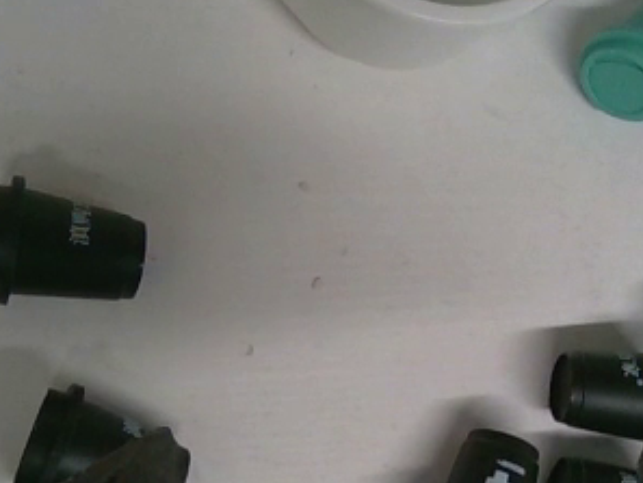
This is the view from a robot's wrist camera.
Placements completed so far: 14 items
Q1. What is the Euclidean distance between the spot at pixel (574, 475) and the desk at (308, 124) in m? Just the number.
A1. 0.146

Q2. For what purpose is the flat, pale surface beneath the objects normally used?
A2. It is normally used to support objects placed upon it.

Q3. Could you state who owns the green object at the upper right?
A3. The photo does not reveal who owns the green object.

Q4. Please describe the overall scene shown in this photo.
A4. The photo shows a pale, lightly marked surface with several dark cylindrical or tapered objects bearing white markings around its left side and lower right corner. A white rounded object is partly visible at the top, and a green object is at the upper right. The middle of the surface is largely clear apart from a few small specks.

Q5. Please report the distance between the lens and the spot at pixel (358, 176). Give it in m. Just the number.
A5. 0.291

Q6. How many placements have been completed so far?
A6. According to the record, 14 items have been placed so far.

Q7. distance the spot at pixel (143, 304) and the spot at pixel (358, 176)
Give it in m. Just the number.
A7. 0.083

